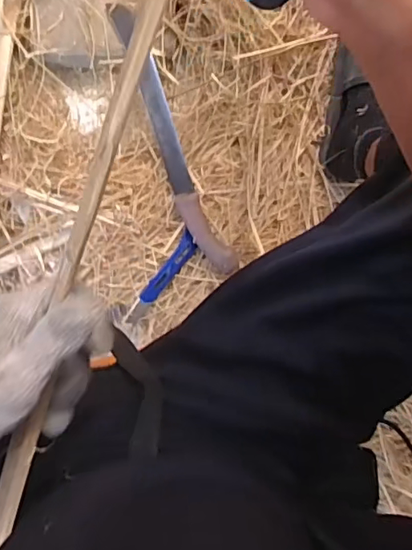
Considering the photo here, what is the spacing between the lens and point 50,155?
772 mm

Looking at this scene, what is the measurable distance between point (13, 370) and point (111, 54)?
1.951ft

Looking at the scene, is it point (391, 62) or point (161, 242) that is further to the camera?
point (161, 242)

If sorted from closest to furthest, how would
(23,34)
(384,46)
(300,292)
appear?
(384,46)
(300,292)
(23,34)

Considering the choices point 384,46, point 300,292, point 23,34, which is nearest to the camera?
point 384,46

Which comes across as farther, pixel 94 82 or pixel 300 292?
pixel 94 82

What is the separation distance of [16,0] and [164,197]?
0.351 m

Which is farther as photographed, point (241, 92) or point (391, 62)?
point (241, 92)

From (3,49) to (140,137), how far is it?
23.0 centimetres

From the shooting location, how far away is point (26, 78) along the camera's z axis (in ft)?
2.464

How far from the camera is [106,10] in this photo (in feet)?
2.426

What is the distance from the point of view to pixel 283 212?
82.8 centimetres

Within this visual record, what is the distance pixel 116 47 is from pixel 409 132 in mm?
584

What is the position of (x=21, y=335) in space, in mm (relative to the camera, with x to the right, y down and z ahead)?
(-106, 35, 310)

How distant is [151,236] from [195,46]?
11.24 inches

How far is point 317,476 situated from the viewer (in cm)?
47.5

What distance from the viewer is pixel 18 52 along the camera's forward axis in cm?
74.6

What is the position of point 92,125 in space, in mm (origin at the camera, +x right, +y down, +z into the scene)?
(-172, -227, 800)

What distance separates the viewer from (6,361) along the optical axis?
299 mm

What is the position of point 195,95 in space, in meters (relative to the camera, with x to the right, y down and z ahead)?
(-0.015, -0.271, 0.793)

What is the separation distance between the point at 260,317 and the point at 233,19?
469 mm

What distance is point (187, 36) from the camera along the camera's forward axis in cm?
75.4

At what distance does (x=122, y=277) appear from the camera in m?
0.800
